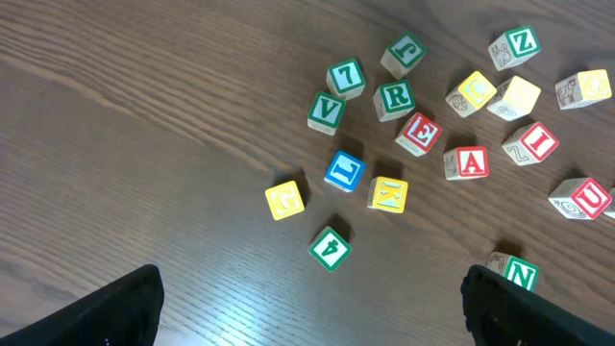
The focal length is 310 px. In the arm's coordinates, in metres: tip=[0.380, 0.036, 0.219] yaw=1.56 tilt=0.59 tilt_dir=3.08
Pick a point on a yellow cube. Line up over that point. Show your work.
Yellow cube: pixel (282, 195)
Where the gripper would land: (301, 236)
Gap right in the picture ≈ -0.017 m
Gap up in the picture ≈ 0.040 m
Picture right, in the arm's axes = (cos(yaw), sin(yaw)) = (cos(1.56), sin(1.56)) = (0.011, 1.000)
Picture up, in the arm's axes = (-sin(yaw), cos(yaw)) = (-1.000, 0.011)
Move = gap right * picture right + gap up * picture up = -0.017 * (0.011, 1.000) + 0.040 * (-1.000, 0.011) = (-0.040, -0.017) m
Target = tip + move = (0.380, 0.036) + (-0.040, -0.017) = (0.340, 0.019) m
Length of the move = sqrt((-0.040)^2 + (-0.017)^2) = 0.043 m
Lined up already (within 0.02 m)? 0.043 >= 0.02, so no
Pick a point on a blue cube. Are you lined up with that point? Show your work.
Blue cube: pixel (347, 167)
Where the gripper would land: (301, 236)
Gap right in the picture ≈ 0.043 m
Gap up in the picture ≈ 0.066 m
Picture right, in the arm's axes = (cos(yaw), sin(yaw)) = (cos(1.56), sin(1.56)) = (0.011, 1.000)
Picture up, in the arm's axes = (-sin(yaw), cos(yaw)) = (-1.000, 0.011)
Move = gap right * picture right + gap up * picture up = 0.043 * (0.011, 1.000) + 0.066 * (-1.000, 0.011) = (-0.066, 0.044) m
Target = tip + move = (0.380, 0.036) + (-0.066, 0.044) = (0.314, 0.080) m
Length of the move = sqrt((-0.066)^2 + 0.044^2) = 0.079 m
Lined up (within 0.02 m)? 0.079 >= 0.02, so no
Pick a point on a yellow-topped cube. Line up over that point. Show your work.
Yellow-topped cube: pixel (511, 105)
Where the gripper would land: (301, 236)
Gap right in the picture ≈ 0.207 m
Gap up in the picture ≈ 0.131 m
Picture right, in the arm's axes = (cos(yaw), sin(yaw)) = (cos(1.56), sin(1.56)) = (0.011, 1.000)
Picture up, in the arm's axes = (-sin(yaw), cos(yaw)) = (-1.000, 0.011)
Move = gap right * picture right + gap up * picture up = 0.207 * (0.011, 1.000) + 0.131 * (-1.000, 0.011) = (-0.129, 0.208) m
Target = tip + move = (0.380, 0.036) + (-0.129, 0.208) = (0.251, 0.244) m
Length of the move = sqrt((-0.129)^2 + 0.208^2) = 0.245 m
Lined up already (within 0.02 m)? 0.245 >= 0.02, so no
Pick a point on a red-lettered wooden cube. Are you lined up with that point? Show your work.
Red-lettered wooden cube: pixel (417, 137)
Where the gripper would land: (301, 236)
Gap right in the picture ≈ 0.111 m
Gap up in the picture ≈ 0.096 m
Picture right, in the arm's axes = (cos(yaw), sin(yaw)) = (cos(1.56), sin(1.56)) = (0.011, 1.000)
Picture up, in the arm's axes = (-sin(yaw), cos(yaw)) = (-1.000, 0.011)
Move = gap right * picture right + gap up * picture up = 0.111 * (0.011, 1.000) + 0.096 * (-1.000, 0.011) = (-0.095, 0.112) m
Target = tip + move = (0.380, 0.036) + (-0.095, 0.112) = (0.285, 0.148) m
Length of the move = sqrt((-0.095)^2 + 0.112^2) = 0.147 m
Lined up (within 0.02 m)? 0.147 >= 0.02, so no
